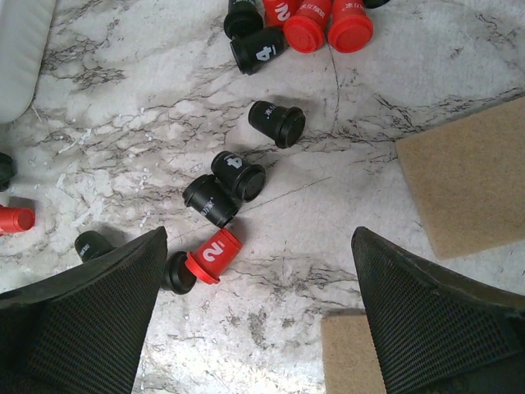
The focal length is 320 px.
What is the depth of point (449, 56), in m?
0.26
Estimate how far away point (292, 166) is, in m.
0.28
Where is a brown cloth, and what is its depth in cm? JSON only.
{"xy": [463, 166], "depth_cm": 24.4}
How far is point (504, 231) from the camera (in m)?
0.23
